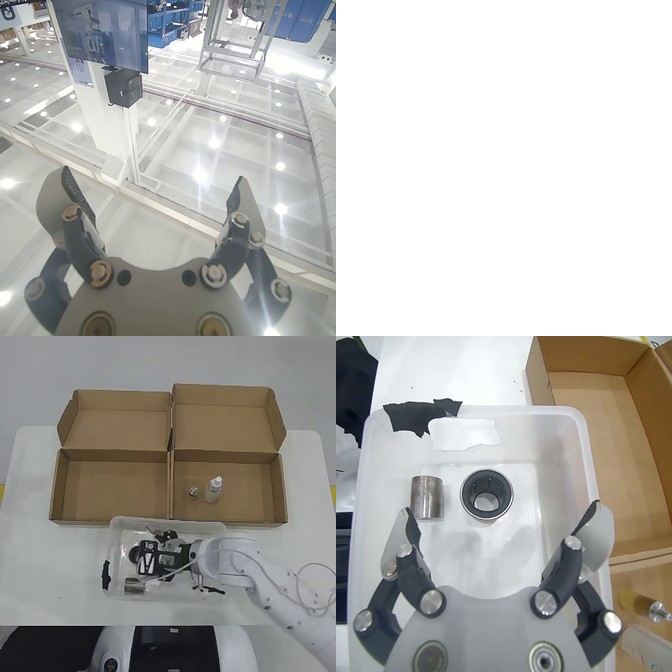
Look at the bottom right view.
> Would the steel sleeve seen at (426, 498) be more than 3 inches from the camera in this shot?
Yes.
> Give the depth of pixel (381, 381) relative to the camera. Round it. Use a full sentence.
The camera depth at pixel (381, 381) is 9 inches.
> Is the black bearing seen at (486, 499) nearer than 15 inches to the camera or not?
Yes.
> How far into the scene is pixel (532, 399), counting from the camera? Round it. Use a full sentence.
The photo places pixel (532, 399) at a depth of 10 inches.
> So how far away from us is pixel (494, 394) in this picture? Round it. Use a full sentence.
The depth of pixel (494, 394) is 10 inches.
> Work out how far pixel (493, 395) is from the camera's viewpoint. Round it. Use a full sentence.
In this image, the depth of pixel (493, 395) is roughly 10 inches.
